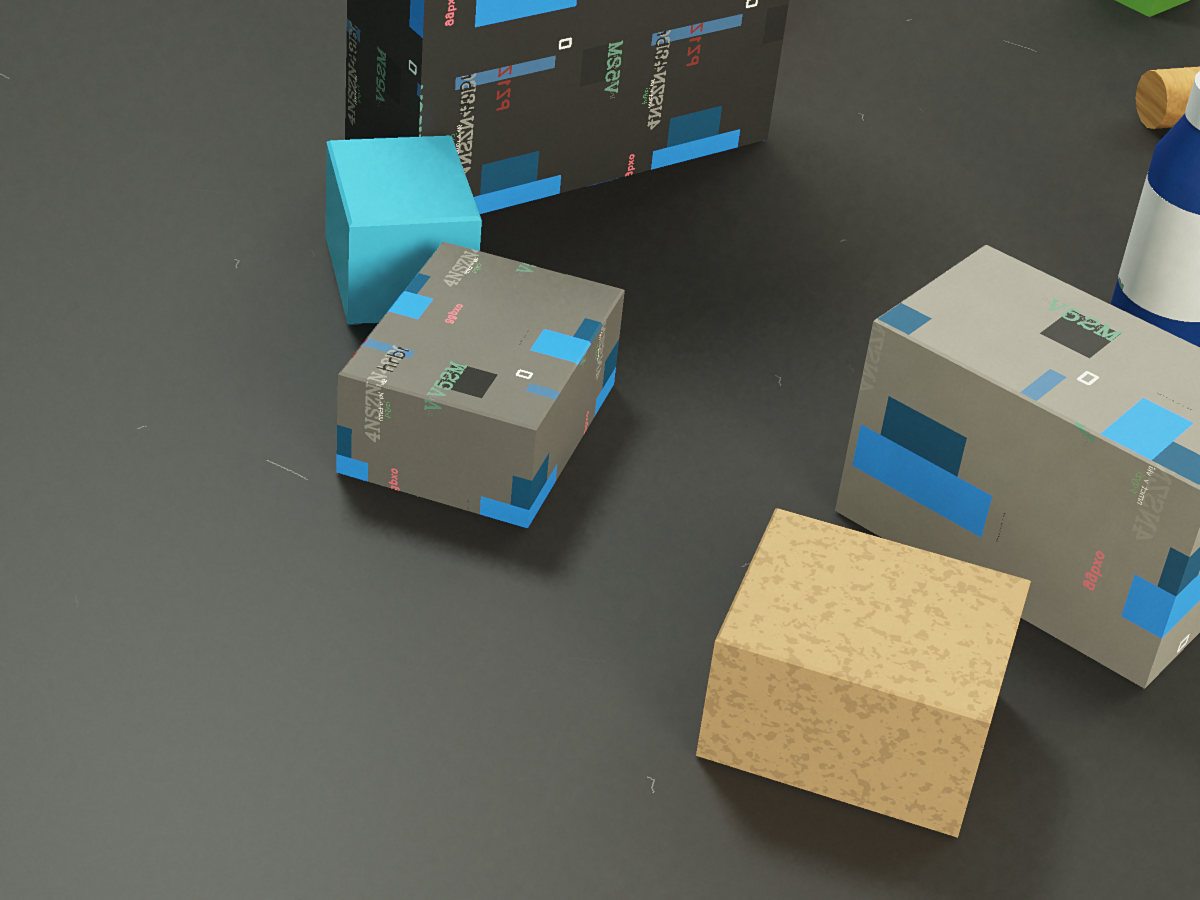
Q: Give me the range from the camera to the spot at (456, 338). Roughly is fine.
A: 68 cm.
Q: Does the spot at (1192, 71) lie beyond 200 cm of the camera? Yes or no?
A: No.
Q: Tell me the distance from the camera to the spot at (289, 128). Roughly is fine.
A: 85 cm.
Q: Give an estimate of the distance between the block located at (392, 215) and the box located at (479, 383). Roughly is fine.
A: 10 cm.
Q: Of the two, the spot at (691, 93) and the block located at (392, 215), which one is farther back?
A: The spot at (691, 93).
